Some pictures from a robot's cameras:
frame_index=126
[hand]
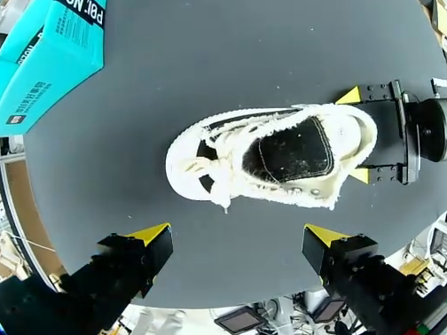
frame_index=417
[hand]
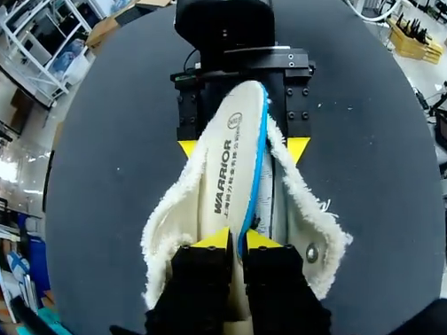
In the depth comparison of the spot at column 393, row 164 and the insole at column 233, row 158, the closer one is the insole at column 233, row 158.
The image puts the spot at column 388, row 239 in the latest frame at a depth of 128 mm.
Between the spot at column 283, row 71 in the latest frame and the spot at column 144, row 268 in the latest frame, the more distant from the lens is the spot at column 144, row 268 in the latest frame.
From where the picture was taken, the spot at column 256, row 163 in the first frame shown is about 167 mm away.
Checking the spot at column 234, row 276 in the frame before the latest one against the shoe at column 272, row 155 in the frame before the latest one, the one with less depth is the shoe at column 272, row 155 in the frame before the latest one.
